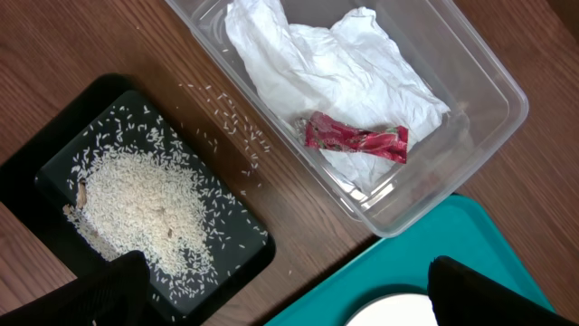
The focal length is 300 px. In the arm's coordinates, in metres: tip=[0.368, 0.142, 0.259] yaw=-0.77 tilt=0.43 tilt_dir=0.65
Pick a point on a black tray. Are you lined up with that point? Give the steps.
Black tray: at (45, 155)
Where the gripper would land: (274, 184)
Offset right in the image ≈ -0.270 m
Offset up in the image ≈ 0.032 m
Image right, in the arm's axes = (cos(yaw), sin(yaw)) = (cos(-0.77), sin(-0.77)) = (0.718, -0.696)
Image up, in the arm's axes = (-sin(yaw), cos(yaw)) = (0.696, 0.718)
Move = offset right × image right + offset up × image up = -0.270 × (0.718, -0.696) + 0.032 × (0.696, 0.718) = (-0.172, 0.211) m
Target = tip + move = (0.368, 0.142) + (-0.172, 0.211) = (0.196, 0.353) m
Length of the move = √((-0.172)² + 0.211²) = 0.272 m
Lined up (within 0.02 m)? 0.272 ≥ 0.02, so no
